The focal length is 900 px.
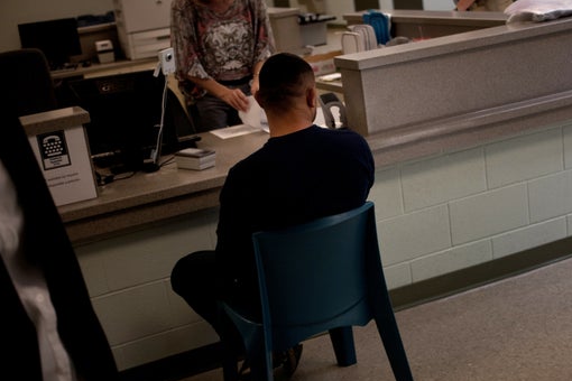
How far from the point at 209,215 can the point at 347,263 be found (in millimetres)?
820

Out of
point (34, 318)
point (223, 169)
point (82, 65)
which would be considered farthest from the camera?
point (82, 65)

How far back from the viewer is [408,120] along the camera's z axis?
3.30 metres

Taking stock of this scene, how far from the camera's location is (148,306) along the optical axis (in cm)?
316

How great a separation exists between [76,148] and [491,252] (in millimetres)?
1704

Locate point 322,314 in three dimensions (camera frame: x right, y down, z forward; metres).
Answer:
(0.10, 0.35, 2.52)

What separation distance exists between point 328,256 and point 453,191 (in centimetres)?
120

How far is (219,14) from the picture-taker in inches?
155

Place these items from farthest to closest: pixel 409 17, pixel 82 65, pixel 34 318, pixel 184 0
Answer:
1. pixel 82 65
2. pixel 409 17
3. pixel 184 0
4. pixel 34 318

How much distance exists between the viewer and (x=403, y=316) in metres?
3.44

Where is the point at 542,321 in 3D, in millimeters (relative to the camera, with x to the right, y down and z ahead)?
(923, 471, 3209)

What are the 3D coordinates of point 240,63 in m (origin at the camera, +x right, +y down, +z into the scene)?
(-0.20, -0.57, 4.05)

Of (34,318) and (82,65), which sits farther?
(82,65)

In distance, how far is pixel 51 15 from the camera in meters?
11.8

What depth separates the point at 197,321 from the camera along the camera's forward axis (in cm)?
324

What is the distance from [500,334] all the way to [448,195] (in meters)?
0.61

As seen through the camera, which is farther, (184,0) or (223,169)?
(184,0)

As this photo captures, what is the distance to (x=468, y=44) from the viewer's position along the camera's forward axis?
333 cm

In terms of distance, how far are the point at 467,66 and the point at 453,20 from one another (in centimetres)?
94

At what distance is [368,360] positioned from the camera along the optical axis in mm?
3109

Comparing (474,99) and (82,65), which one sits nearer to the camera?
(474,99)

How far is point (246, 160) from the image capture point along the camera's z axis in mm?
2456

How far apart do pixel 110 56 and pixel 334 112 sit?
3.82 metres
